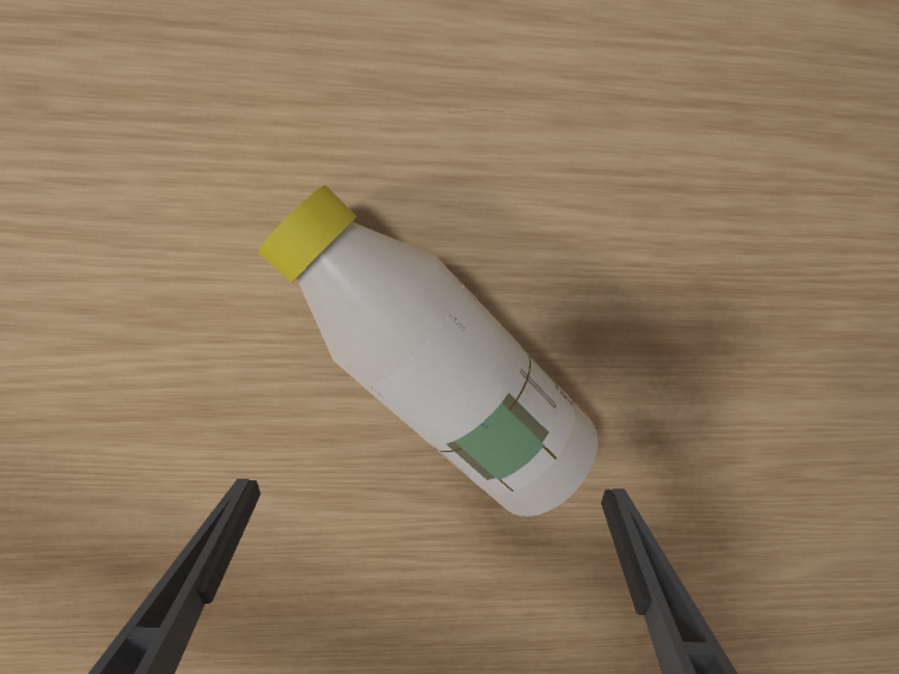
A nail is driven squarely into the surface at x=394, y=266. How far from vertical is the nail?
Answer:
52 degrees
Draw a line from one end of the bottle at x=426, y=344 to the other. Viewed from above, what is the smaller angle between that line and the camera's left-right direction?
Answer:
47 degrees
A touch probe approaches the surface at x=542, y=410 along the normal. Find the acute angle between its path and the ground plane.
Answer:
47 degrees
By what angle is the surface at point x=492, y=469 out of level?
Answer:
23 degrees
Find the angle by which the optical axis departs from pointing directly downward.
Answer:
21 degrees
